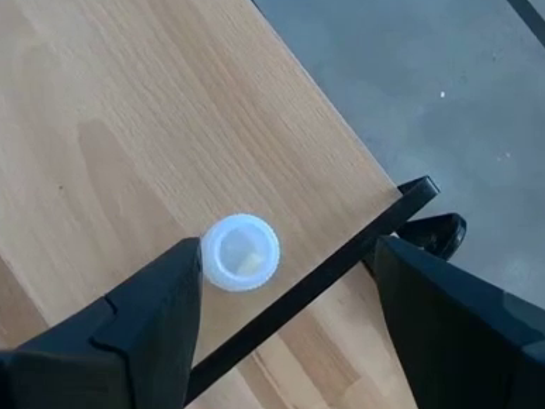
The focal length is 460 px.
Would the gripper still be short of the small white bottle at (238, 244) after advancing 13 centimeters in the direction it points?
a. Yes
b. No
b
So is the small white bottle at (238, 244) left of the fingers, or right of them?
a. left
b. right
a
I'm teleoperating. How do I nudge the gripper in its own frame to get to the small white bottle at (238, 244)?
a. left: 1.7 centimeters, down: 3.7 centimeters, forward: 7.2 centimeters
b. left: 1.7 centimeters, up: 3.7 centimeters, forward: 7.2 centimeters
a
